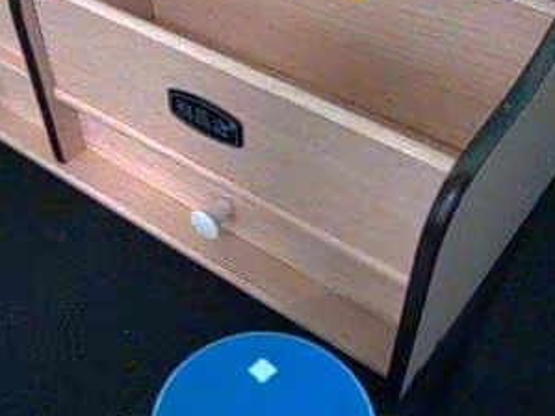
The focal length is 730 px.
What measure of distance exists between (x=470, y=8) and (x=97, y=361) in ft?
0.539

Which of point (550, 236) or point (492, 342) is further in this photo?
point (550, 236)

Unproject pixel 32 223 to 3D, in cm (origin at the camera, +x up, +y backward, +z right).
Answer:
(-0.6, -28.9, -9.9)

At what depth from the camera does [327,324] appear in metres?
0.250

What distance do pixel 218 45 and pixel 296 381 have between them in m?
0.177

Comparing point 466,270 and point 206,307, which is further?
point 206,307

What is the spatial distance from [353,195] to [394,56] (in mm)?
60

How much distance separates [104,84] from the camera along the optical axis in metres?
0.253

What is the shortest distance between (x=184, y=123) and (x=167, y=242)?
60 mm

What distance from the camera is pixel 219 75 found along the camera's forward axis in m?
0.212

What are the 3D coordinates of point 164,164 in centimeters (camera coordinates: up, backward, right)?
(1.6, -26.9, -4.2)

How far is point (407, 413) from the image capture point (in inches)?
9.18

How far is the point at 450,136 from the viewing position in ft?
0.827

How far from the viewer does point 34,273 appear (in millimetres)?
272

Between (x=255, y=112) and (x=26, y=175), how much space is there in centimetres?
13.9

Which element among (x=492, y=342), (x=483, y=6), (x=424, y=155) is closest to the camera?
(x=424, y=155)

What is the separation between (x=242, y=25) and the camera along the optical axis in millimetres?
277

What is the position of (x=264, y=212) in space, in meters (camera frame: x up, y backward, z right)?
(-0.002, -0.248, -0.005)

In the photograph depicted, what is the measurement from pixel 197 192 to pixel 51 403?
89 mm

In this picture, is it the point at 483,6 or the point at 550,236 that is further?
the point at 550,236

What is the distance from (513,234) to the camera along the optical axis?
0.277 meters

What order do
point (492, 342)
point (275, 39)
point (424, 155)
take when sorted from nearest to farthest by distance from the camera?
point (424, 155)
point (492, 342)
point (275, 39)

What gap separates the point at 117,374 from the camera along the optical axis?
0.244m
